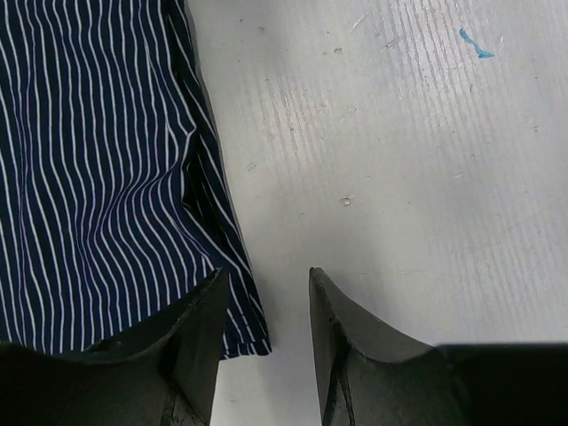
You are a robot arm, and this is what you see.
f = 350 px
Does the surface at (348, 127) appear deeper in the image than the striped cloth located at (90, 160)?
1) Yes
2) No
2)
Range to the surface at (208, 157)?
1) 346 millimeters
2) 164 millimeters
2)
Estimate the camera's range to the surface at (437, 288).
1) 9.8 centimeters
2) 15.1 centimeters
2)
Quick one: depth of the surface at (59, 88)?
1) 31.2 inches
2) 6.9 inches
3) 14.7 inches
2)
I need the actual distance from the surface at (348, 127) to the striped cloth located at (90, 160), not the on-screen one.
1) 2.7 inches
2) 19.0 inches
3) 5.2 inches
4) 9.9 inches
3)
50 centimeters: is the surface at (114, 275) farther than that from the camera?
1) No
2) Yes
1)
